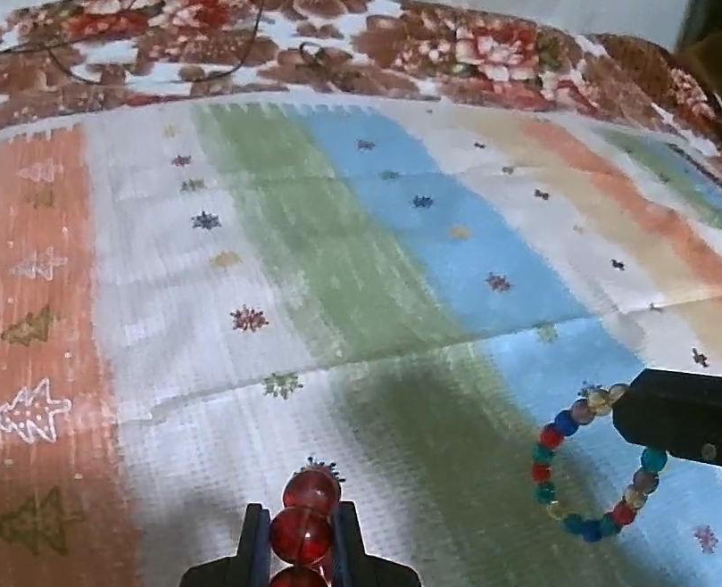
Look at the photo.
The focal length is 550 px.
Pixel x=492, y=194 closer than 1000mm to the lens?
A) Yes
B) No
A) Yes

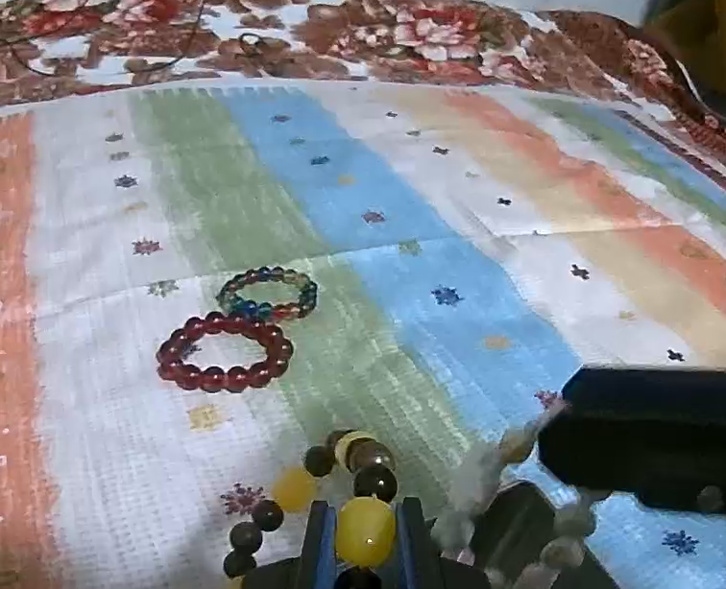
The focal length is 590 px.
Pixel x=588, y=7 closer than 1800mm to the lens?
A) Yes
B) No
A) Yes

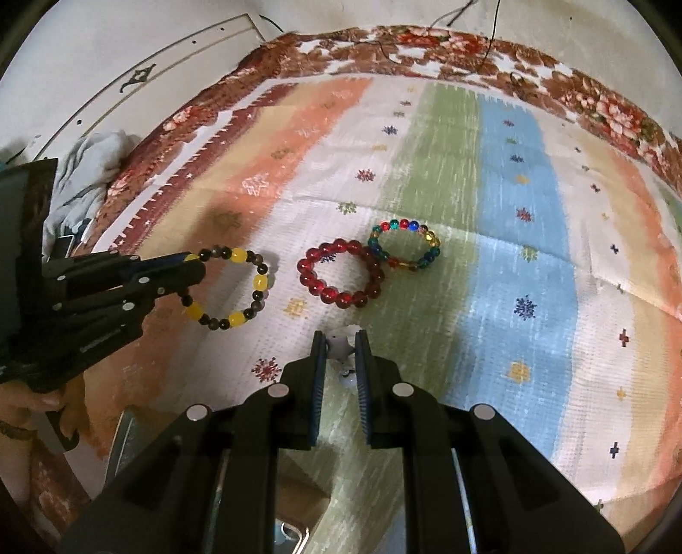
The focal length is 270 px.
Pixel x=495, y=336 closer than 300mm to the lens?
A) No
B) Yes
B) Yes

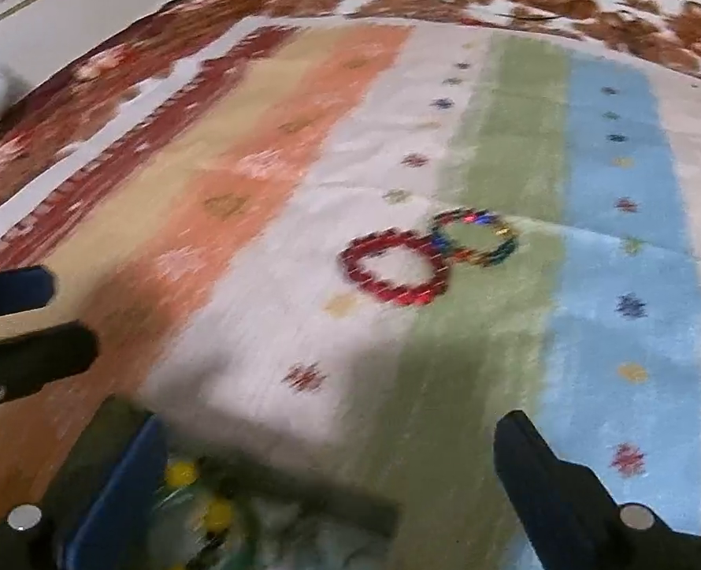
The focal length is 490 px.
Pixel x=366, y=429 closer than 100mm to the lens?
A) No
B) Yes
A) No

